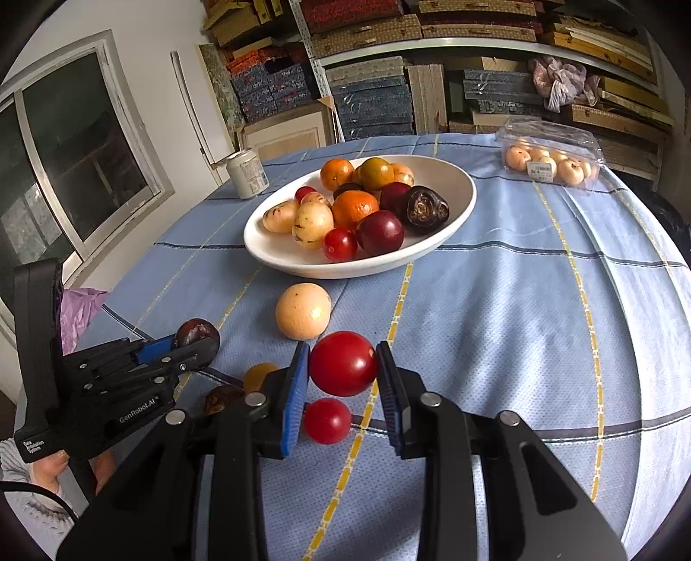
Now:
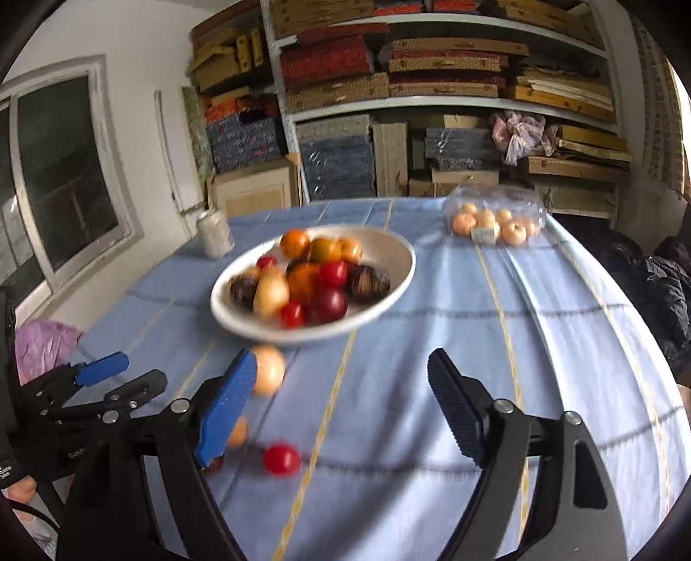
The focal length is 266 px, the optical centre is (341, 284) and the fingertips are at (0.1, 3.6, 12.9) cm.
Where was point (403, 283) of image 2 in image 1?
[465, 211]
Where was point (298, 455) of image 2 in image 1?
[348, 417]
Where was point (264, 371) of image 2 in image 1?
[306, 312]
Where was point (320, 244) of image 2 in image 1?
[370, 165]
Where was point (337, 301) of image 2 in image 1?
[391, 227]
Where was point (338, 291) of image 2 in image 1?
[392, 216]
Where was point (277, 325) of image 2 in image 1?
[322, 257]
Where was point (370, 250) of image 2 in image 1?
[422, 177]
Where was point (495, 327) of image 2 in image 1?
[565, 268]
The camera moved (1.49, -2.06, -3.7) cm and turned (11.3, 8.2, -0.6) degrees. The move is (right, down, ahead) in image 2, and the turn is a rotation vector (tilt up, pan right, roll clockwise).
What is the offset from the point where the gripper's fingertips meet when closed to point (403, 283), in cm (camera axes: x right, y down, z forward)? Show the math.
In image 1: (465, 211)
Lens distortion: too large to triangulate
Estimated depth ≈ 25.7 cm
Right of the camera = (x - centre x) × depth / focal length = (403 - 341) × 25.7 / 266 = 6.0 cm
Down from the camera = (y - centre y) × depth / focal length = (283 - 284) × 25.7 / 266 = -0.1 cm
Offset = (right, down, depth) - fingertips = (6.0, -0.1, 25.7) - (0.1, 3.6, 12.9) = (5.9, -3.7, 12.8) cm
Between the fingers? no
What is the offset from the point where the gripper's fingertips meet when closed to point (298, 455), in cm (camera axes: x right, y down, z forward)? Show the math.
In image 1: (348, 417)
Lens distortion: too large to triangulate
Estimated depth ≈ 15.2 cm
Right of the camera ≈ -2.9 cm
Down from the camera ≈ 11.7 cm
Offset = (right, down, depth) - fingertips = (-2.9, 11.7, 15.2) - (0.1, 3.6, 12.9) = (-3.0, 8.1, 2.3) cm
Between the fingers? no
